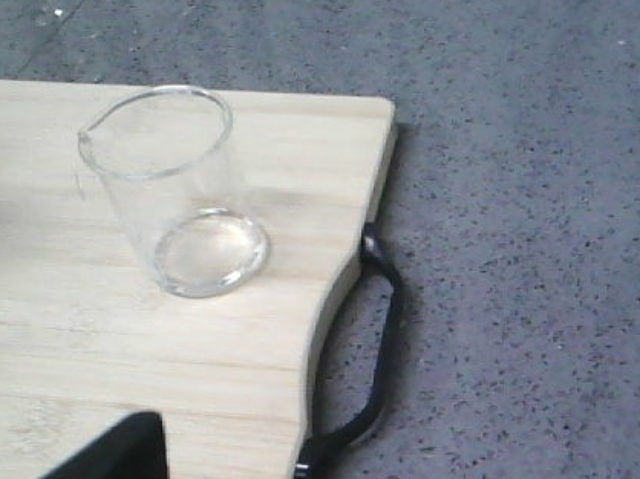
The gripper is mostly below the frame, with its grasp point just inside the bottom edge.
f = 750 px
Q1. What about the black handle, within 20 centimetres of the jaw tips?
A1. Yes.

